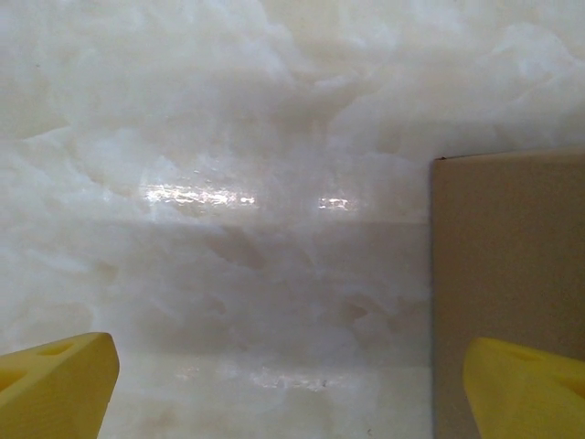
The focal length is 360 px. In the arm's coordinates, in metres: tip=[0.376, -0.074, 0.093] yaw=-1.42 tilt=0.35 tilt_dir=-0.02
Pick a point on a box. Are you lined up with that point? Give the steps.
Box: at (508, 210)
Going straight down, the gripper lands at: (278, 275)
Offset right in the image ≈ 0.070 m
Offset up in the image ≈ 0.036 m
Image right, in the arm's axes = (cos(yaw), sin(yaw)) = (cos(-1.42), sin(-1.42)) = (0.150, -0.989)
Image up, in the arm's axes = (-sin(yaw), cos(yaw)) = (0.989, 0.150)
Move = offset right × image right + offset up × image up = 0.070 × (0.150, -0.989) + 0.036 × (0.989, 0.150) = (0.046, -0.064) m
New position = tip + move = (0.376, -0.074) + (0.046, -0.064) = (0.422, -0.138) m
Distance to move = √(0.046² + (-0.064)²) = 0.079 m
Lined up (within 0.02 m)? 0.079 ≥ 0.02, so no
